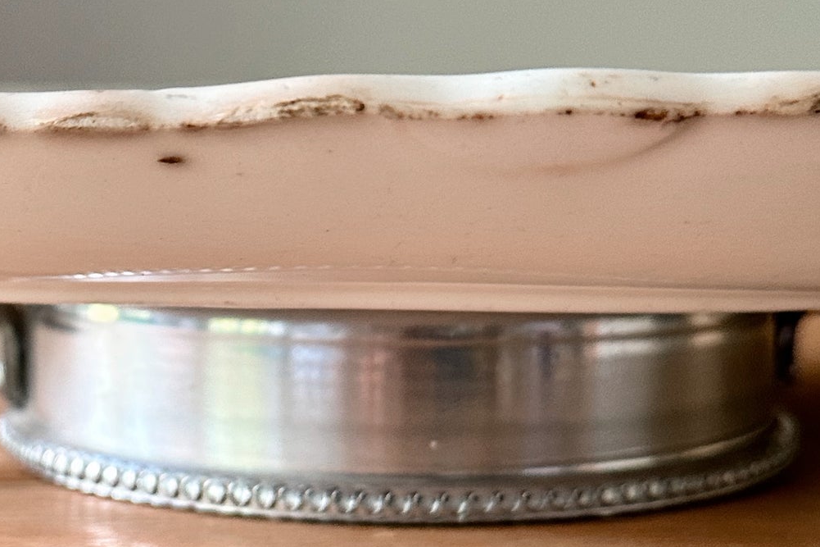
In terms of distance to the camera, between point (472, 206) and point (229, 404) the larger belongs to point (229, 404).
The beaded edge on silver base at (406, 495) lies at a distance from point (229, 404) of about 26 millimetres.
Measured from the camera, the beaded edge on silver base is 258 millimetres away.
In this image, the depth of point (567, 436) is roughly 261 millimetres.
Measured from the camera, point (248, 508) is 263 millimetres away.
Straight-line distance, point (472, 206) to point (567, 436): 62 millimetres.
